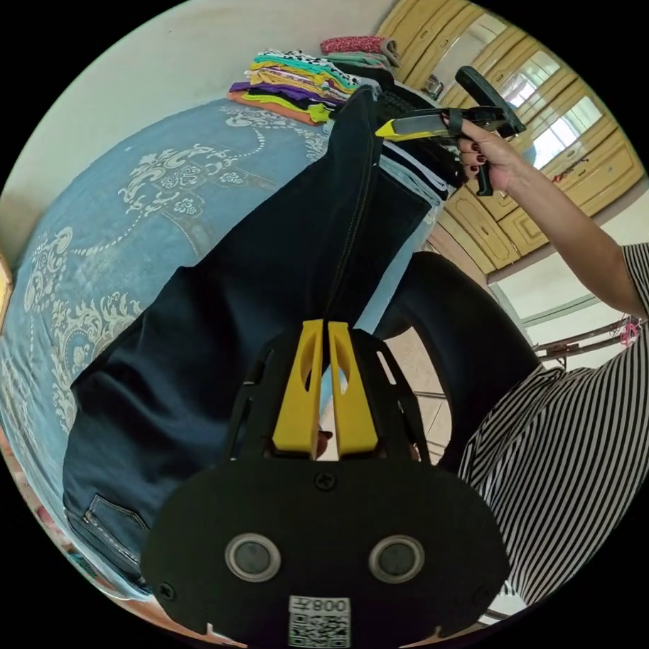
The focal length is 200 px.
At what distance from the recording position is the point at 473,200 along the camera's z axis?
136.4 cm

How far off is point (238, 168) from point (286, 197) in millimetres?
216

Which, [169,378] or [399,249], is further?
[399,249]

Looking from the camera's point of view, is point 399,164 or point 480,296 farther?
point 399,164

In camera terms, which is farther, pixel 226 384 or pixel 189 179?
pixel 189 179

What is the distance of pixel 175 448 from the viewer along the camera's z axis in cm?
23.4

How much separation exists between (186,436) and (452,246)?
239.6cm

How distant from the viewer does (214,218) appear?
38.5cm

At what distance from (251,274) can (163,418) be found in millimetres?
295

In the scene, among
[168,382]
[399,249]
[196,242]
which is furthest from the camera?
[399,249]

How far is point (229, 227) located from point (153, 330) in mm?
271

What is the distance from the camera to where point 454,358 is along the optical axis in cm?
43.0

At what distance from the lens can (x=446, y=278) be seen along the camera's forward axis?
458mm

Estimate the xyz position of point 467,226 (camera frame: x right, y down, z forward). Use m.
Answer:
(1.455, -1.014, 1.591)

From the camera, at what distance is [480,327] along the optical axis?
38.6 cm

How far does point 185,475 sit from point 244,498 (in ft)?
1.092

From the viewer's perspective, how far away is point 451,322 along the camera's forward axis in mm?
437

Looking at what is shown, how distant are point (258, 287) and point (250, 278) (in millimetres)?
25

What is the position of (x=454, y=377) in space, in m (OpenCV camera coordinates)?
(0.329, 0.133, 0.431)

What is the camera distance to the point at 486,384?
340 mm

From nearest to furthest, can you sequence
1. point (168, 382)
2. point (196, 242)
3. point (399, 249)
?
point (168, 382), point (196, 242), point (399, 249)

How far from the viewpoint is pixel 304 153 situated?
535 mm

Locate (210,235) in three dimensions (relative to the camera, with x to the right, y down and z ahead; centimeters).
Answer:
(-25.0, -19.6, 37.2)
